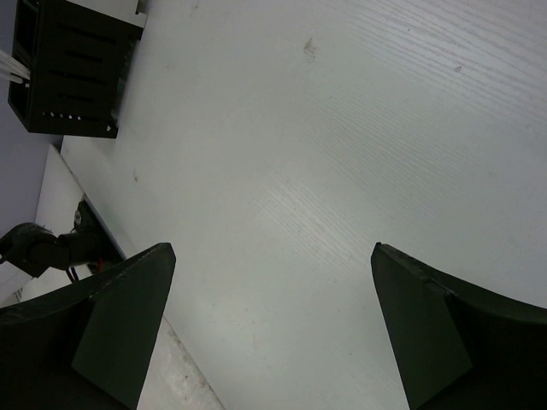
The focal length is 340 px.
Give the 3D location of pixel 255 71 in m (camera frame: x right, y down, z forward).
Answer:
(-0.016, -0.149, 0.377)

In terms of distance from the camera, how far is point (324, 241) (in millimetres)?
339

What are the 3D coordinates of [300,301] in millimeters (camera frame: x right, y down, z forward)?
(32, 105, 362)

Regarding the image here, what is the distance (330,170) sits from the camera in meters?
0.329

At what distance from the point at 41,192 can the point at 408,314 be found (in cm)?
94.1

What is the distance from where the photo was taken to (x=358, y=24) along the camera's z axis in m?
0.300

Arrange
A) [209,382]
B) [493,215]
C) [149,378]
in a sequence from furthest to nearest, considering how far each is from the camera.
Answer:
1. [149,378]
2. [209,382]
3. [493,215]

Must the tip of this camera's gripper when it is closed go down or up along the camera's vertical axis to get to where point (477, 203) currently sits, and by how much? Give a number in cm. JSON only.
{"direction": "up", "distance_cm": 2.1}

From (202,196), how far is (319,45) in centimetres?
23.4

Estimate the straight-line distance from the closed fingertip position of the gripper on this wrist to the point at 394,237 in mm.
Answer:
182

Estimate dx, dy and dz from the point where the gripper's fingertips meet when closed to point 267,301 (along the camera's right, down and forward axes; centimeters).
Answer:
(-0.3, 9.3, 24.3)

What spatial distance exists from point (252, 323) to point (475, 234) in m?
0.266

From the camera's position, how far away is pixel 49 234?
54.3 centimetres

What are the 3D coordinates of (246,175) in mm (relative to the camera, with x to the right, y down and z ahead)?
(-28, -33, 397)

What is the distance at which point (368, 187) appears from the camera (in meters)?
0.306

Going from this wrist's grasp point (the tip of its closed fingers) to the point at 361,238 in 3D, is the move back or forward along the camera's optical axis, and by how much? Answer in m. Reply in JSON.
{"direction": "forward", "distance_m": 0.165}

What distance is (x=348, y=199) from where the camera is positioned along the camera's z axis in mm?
320

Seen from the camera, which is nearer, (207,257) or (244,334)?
(244,334)

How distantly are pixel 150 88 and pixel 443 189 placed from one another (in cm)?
42.9

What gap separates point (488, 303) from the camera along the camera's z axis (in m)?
0.078

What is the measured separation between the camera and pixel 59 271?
0.793 metres

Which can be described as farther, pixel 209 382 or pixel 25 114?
pixel 25 114

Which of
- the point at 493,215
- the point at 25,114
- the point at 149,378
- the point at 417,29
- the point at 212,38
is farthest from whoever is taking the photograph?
the point at 149,378

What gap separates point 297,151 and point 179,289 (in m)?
0.283

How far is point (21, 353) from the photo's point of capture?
6.1cm

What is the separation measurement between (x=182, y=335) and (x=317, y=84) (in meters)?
0.399

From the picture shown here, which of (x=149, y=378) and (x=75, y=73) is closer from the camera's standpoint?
(x=75, y=73)
